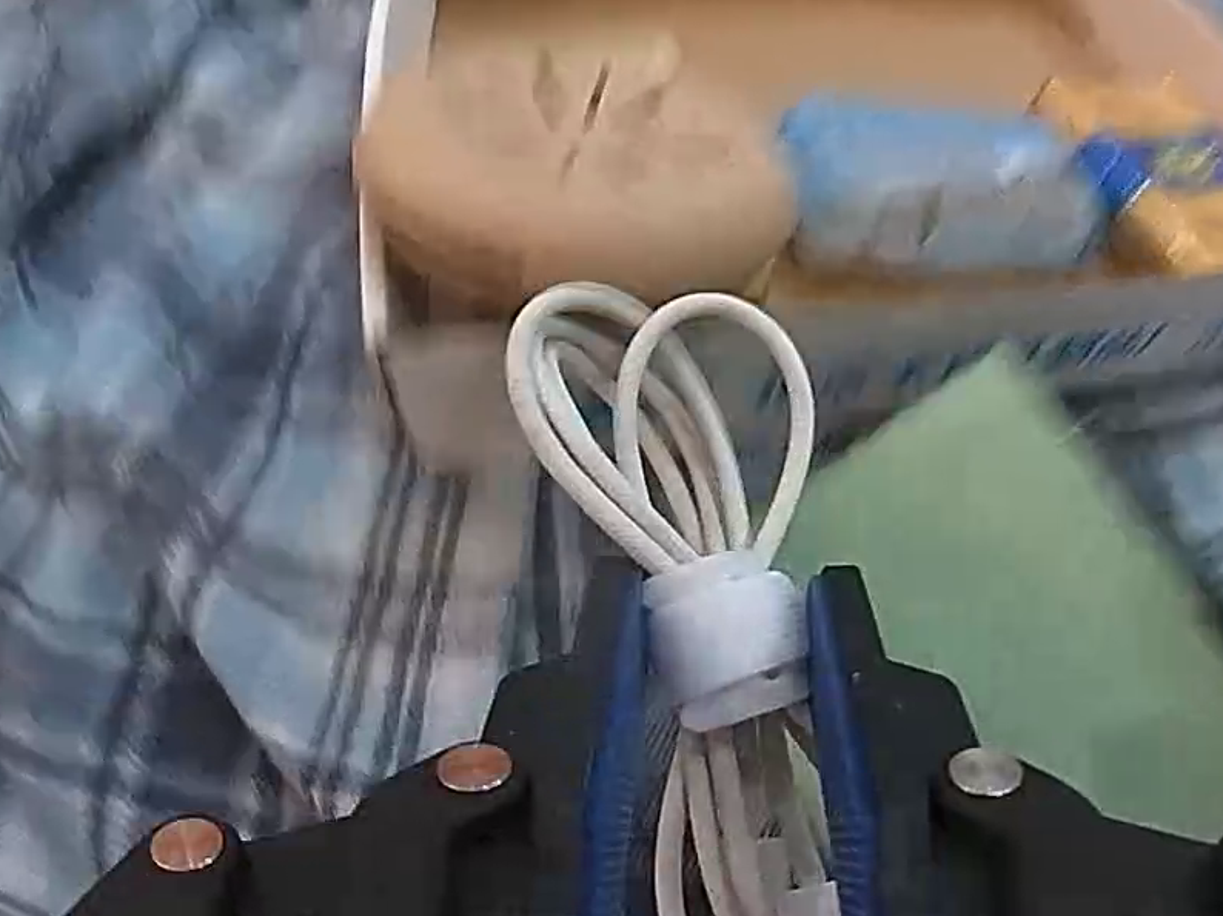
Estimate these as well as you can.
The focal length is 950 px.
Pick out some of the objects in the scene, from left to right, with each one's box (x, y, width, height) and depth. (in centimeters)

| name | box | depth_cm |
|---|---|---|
| blue plastic package | [779, 94, 325, 180] | 20.5 |
| yellow snack packet | [1032, 77, 174, 65] | 25.1 |

